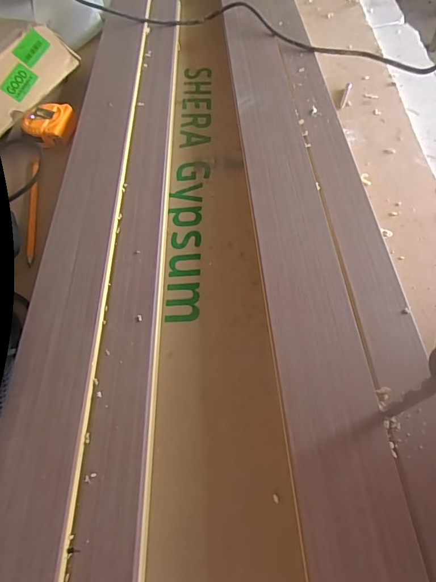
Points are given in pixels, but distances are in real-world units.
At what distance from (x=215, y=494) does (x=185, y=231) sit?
26.8cm

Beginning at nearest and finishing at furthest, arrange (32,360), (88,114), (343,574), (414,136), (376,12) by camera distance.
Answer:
1. (343,574)
2. (32,360)
3. (414,136)
4. (88,114)
5. (376,12)

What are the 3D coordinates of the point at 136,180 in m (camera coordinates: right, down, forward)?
(-0.096, -0.130, 0.466)

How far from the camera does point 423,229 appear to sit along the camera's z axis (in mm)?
407

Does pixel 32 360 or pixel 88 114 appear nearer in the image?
pixel 32 360

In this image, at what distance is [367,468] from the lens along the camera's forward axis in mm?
268

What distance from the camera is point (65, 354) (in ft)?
1.106

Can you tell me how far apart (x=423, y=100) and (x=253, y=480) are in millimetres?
514

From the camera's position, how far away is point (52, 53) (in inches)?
22.75

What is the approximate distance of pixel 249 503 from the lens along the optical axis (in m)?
0.299

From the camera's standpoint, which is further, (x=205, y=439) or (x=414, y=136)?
(x=414, y=136)

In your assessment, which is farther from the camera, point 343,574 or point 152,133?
point 152,133

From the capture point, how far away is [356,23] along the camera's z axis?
634 millimetres

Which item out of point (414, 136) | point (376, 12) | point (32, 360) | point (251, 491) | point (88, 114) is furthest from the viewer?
point (376, 12)

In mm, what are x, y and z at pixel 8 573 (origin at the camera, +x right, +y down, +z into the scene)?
(-140, 188, 264)

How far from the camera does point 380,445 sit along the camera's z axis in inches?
10.81

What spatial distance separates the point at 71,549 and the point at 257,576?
0.131m

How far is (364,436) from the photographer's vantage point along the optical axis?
279 millimetres

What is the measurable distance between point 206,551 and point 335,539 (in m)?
0.095

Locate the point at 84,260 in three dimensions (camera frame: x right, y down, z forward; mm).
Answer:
(-136, -31, 402)

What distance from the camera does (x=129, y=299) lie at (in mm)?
378

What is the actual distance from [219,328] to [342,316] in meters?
0.113

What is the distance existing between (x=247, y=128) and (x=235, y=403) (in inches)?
12.64
